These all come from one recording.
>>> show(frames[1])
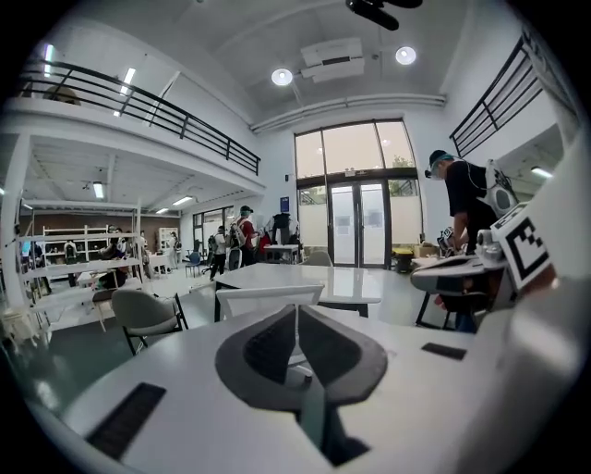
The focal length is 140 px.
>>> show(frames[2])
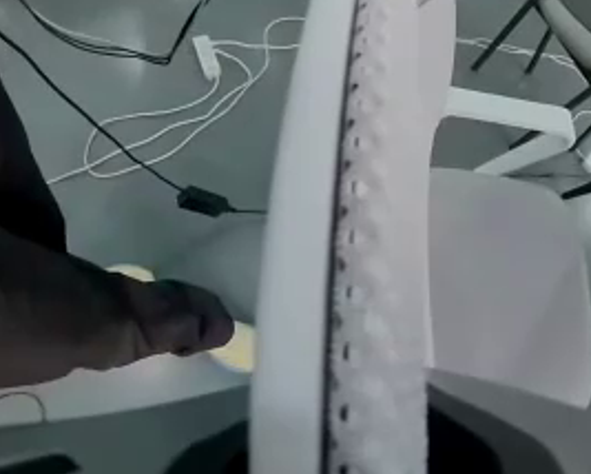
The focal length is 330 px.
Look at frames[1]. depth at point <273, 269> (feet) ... 4
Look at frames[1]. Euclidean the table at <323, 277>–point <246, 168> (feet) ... 13
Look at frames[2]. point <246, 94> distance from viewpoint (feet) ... 4
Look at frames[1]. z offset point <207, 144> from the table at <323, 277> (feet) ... 5
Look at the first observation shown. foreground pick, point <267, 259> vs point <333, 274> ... point <333, 274>
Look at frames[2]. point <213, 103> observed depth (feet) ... 3
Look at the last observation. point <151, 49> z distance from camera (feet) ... 4
